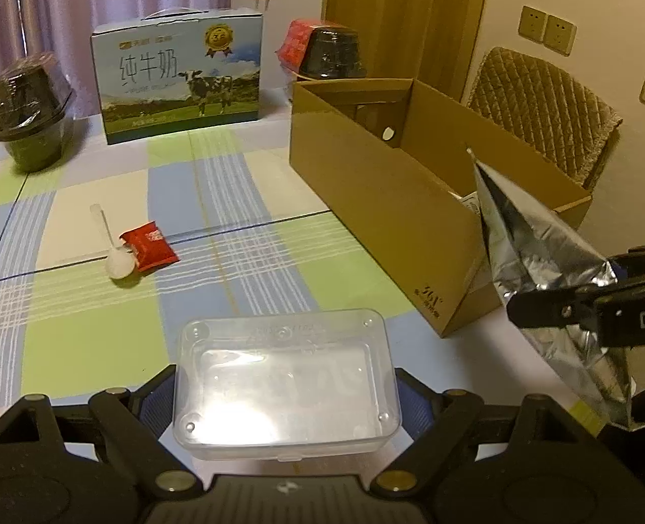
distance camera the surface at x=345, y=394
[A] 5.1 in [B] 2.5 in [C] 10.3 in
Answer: [A]
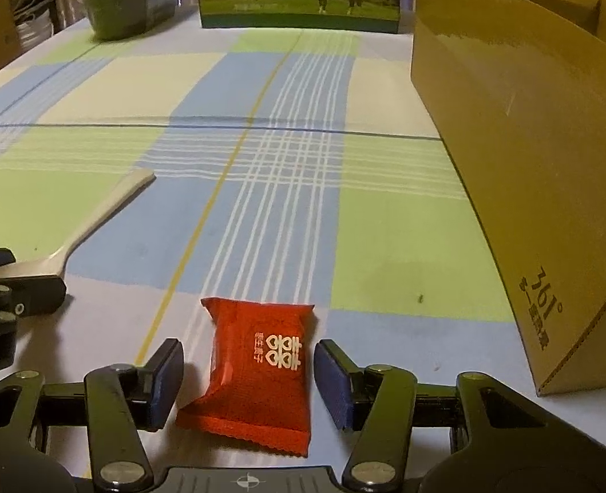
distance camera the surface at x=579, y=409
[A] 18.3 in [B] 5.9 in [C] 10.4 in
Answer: [B]
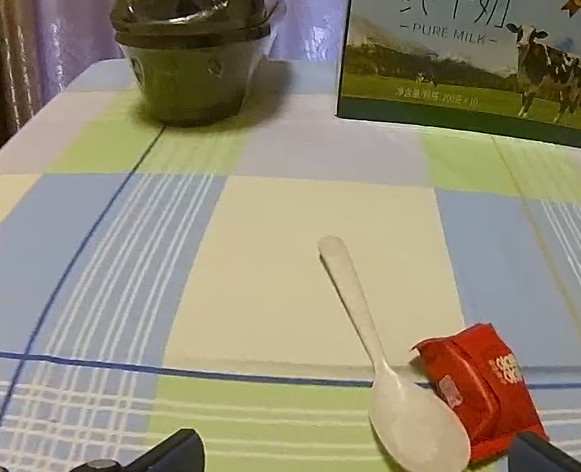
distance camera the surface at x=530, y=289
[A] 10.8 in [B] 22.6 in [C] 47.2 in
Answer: [A]
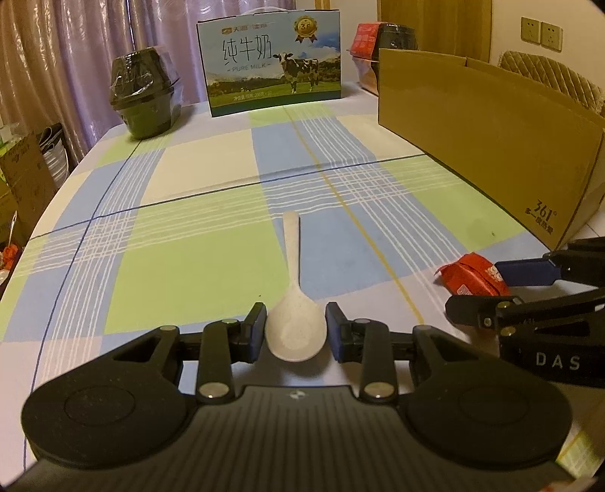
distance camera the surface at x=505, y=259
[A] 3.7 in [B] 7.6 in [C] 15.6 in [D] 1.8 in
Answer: [B]
